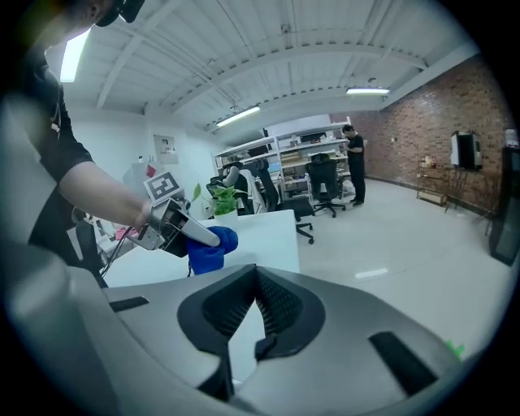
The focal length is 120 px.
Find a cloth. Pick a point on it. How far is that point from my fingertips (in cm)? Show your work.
Where the fingertips would meet: pixel (249, 261), depth ≈ 10.7 cm
Cloth: pixel (209, 250), depth ≈ 20.5 cm
Forward = object depth − fingertip depth = 20.5 − 10.7 = 9.8 cm
Right of the fingertips ≈ -8.0 cm
Down from the fingertips ≈ 3.2 cm
Straight-line distance = √(forward² + right² + down²) = √(9.8² + (-8.0)² + 3.2²) = 13.0 cm
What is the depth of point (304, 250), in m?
1.363
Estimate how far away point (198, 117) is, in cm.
273.6
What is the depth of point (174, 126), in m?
2.112
